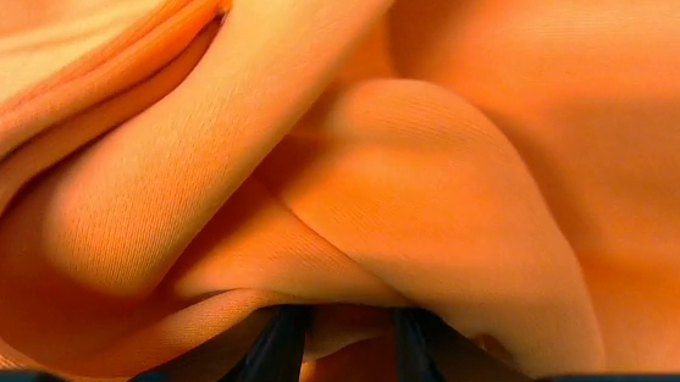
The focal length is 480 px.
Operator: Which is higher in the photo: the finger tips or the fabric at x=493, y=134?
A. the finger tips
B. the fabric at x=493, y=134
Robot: B
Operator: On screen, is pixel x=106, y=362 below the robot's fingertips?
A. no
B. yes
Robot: B
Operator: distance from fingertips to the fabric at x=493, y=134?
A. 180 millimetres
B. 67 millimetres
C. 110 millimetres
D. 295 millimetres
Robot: B
